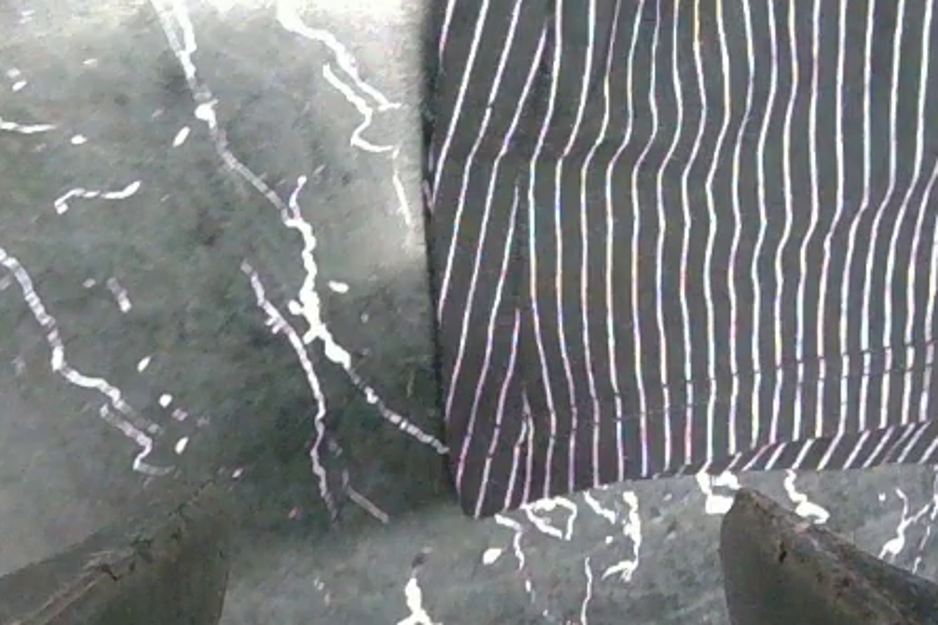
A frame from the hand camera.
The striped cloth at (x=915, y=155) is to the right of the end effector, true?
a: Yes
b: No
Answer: a
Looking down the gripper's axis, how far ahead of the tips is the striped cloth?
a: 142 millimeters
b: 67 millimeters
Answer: b
